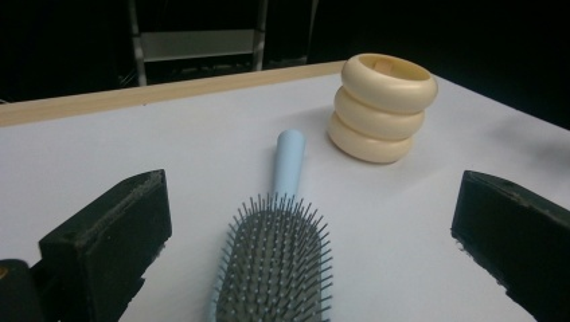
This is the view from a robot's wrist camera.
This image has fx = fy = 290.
distant one of point (152, 133), point (534, 226) = Point (152, 133).
point (209, 59) range from camera = 209.9 cm.
point (266, 184) depth value = 28.3 cm.
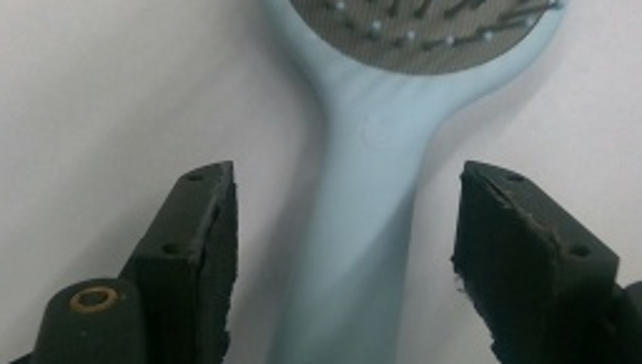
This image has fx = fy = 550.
distant one of point (530, 169), point (497, 18) = Point (530, 169).
point (540, 305) range from camera = 7.4 cm.
point (347, 91) depth value = 10.0 cm.
